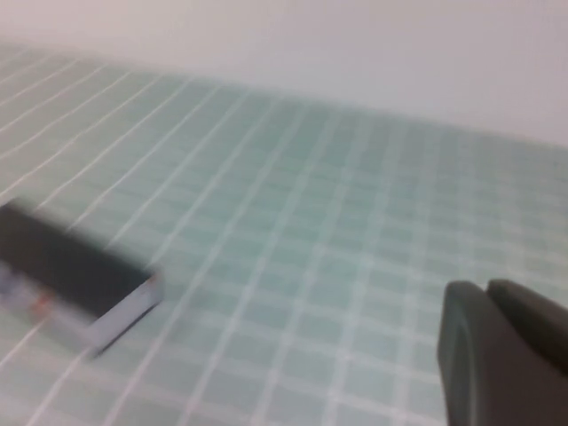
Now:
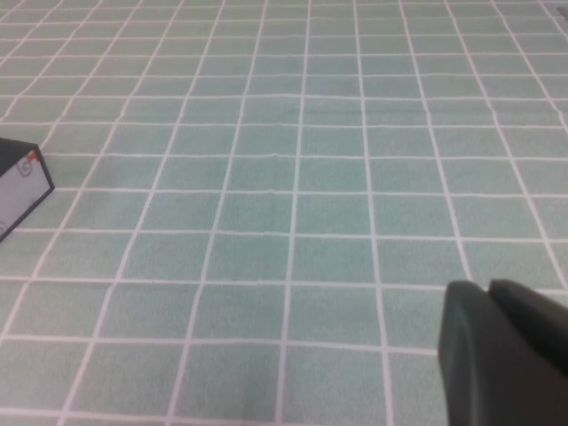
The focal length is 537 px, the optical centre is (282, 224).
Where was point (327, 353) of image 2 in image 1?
out of view
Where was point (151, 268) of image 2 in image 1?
[222, 396]
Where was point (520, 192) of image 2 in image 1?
hidden
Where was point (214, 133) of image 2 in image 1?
[287, 279]
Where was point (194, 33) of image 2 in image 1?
[283, 176]
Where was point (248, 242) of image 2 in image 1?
[301, 391]
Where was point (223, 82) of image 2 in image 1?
[300, 231]
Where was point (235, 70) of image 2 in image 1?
[312, 220]
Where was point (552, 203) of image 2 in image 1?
hidden
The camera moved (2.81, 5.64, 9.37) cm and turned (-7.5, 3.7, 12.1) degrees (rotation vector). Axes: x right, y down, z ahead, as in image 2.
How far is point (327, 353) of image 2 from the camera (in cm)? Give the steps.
In image 1: out of view, so can't triangulate
Depth ~ 26.2 cm
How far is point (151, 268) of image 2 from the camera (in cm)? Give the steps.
In image 1: (222, 396)
Lens distortion: small
With the camera's turn undone = (222, 396) rotated by (7.5, -3.7, -12.1) degrees = (219, 335)
Parallax in x = 219 - 151 = 68 px
Pixels from centre = 219 - 282 = -63 px
Depth = (focal length * move right - pixels from centre * move ahead) / parallax = (537 * 2.81 - (-63) * 9.37) / 68 = (1508.97 - (-590.31)) / 68 = 2099.28 / 68 = 30.9 cm
